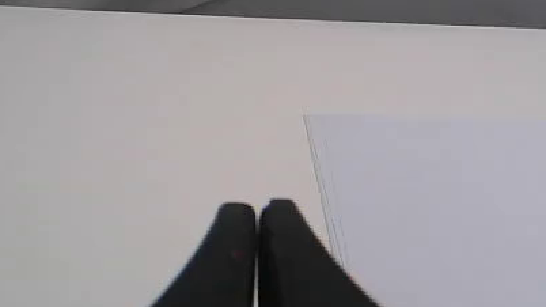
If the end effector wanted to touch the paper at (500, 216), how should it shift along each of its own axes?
6.4 in right, 6.3 in down, 11.5 in forward
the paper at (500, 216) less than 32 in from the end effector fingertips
yes
